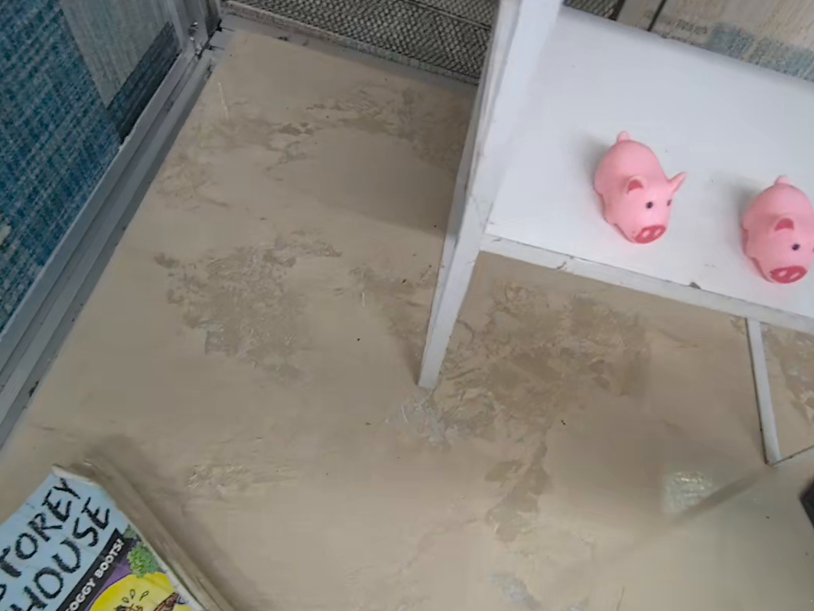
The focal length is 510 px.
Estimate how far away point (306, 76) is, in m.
0.501
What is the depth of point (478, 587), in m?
0.329
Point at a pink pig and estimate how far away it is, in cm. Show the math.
Position in the image: (633, 186)
Edge pixels: (599, 165), (669, 215)
Size in the image = sqrt((669 - 599)^2 + (215 - 165)^2) = 86 px
Physical size: about 4.0 cm
Distance = focal length * physical size / size in the image = 510 * 4.0 / 86 = 23.7 cm
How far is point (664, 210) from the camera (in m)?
0.242
